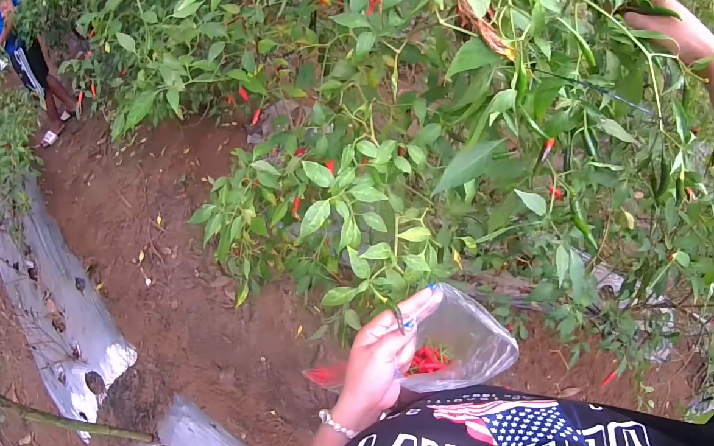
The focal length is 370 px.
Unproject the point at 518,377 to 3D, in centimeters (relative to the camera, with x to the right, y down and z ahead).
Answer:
(61.6, 62.5, 128.6)

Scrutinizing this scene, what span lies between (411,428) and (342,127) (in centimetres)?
38.3

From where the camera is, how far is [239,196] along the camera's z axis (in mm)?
533

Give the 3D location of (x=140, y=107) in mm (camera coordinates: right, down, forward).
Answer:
(-322, -160, 458)

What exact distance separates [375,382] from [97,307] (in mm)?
1623

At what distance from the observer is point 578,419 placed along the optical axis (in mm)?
220

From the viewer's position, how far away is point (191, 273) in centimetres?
159.9

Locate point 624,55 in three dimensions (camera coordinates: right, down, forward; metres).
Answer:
(0.267, -0.174, 0.281)

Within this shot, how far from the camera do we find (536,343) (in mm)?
1336

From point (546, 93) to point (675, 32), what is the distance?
0.449 feet

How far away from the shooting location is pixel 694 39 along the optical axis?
18.3 centimetres

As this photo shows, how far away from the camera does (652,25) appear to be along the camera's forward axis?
0.690ft

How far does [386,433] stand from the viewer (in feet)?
0.87

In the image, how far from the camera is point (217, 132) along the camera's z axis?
187.0 cm

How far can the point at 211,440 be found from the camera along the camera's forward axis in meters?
1.07
